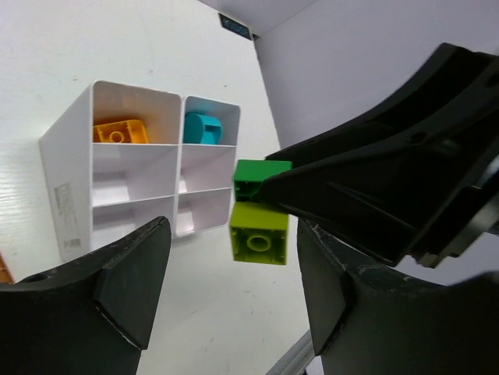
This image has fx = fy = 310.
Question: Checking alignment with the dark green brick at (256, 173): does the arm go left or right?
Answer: right

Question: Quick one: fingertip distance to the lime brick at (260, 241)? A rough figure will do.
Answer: 3 cm

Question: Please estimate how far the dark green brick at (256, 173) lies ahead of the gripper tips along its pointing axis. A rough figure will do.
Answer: 3 cm

